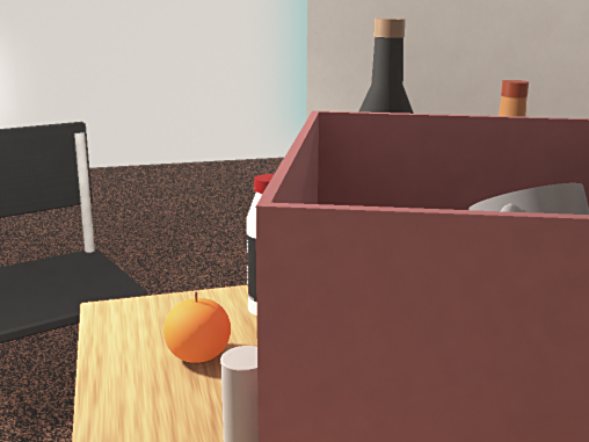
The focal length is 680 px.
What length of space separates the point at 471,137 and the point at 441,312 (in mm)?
300

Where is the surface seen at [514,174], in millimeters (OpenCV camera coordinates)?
(201, -42, 610)

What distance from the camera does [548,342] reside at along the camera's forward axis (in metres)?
0.342

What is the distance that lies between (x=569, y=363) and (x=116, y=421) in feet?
1.154

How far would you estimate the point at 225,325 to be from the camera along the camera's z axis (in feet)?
2.008

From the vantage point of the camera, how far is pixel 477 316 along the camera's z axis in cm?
34.2

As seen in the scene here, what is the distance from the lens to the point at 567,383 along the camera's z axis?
1.142 ft

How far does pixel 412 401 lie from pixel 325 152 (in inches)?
12.18

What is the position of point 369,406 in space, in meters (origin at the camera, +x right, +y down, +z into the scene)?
(0.040, 0.100, 0.366)

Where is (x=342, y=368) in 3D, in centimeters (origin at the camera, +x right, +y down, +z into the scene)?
(2.6, 7.8, 36.1)

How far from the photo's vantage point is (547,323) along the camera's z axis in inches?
13.34

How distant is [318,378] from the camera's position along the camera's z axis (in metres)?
0.364

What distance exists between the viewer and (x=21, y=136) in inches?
73.80

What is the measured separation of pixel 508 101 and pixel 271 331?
0.516 metres

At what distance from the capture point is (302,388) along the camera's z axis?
14.46 inches

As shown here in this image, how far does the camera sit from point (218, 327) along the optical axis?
60.4cm
